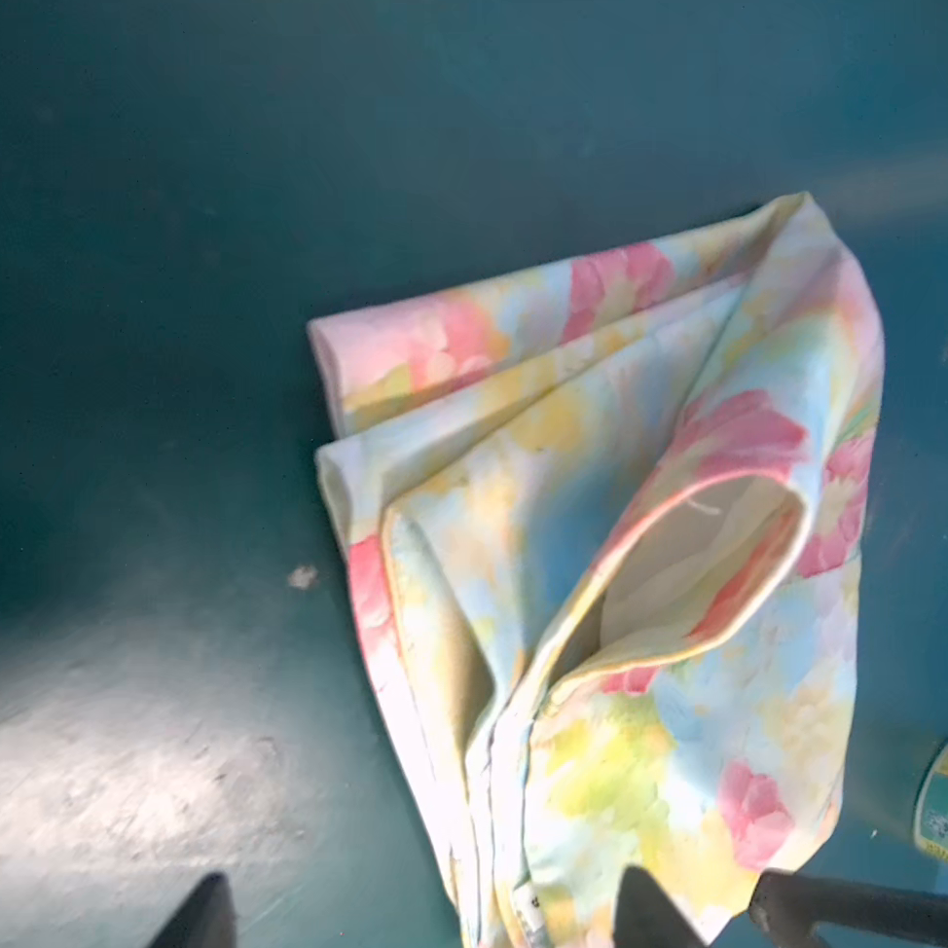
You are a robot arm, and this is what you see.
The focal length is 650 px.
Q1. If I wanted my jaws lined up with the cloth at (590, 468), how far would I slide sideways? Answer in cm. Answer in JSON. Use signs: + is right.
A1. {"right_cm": 4.3}

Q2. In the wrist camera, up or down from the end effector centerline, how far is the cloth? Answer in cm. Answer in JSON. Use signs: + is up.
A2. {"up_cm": 1.2}

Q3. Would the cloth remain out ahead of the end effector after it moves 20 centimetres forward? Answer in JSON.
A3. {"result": false}

